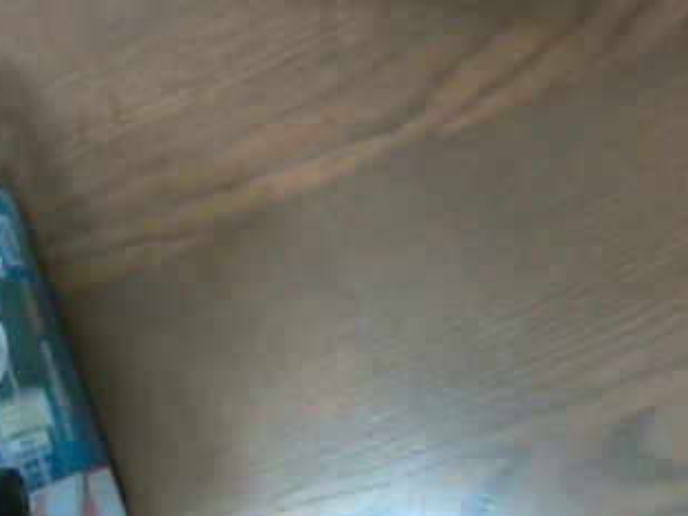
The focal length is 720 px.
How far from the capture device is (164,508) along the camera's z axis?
417mm

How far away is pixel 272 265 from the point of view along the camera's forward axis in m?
0.42

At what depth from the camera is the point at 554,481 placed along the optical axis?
377 millimetres

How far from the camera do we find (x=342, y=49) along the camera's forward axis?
41.8 centimetres

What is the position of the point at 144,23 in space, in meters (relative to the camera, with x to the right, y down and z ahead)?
(-0.120, -0.143, 0.443)

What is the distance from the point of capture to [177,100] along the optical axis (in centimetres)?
43.5

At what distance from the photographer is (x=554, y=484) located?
0.38 metres

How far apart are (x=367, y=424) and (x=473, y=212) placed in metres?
0.13

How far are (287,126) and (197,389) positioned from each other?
161 millimetres

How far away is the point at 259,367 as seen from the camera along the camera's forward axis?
16.25 inches

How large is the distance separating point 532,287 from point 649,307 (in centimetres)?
6.3

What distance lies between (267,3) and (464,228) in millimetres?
178

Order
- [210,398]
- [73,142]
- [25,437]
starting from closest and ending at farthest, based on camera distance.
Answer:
[25,437], [210,398], [73,142]

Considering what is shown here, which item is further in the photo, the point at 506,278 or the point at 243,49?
the point at 243,49

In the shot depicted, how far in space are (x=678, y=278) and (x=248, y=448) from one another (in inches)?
10.06

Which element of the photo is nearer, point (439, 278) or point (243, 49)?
point (439, 278)

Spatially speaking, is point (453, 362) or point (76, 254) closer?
point (453, 362)

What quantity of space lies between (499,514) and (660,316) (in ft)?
0.45

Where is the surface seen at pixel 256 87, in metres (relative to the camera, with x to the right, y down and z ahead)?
(-0.051, -0.100, 0.426)

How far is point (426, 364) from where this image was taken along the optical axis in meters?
0.40

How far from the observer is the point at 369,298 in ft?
1.32

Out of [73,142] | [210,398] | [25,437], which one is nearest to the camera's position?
[25,437]

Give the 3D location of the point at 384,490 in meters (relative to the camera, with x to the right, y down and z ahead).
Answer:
(0.023, 0.129, 0.393)
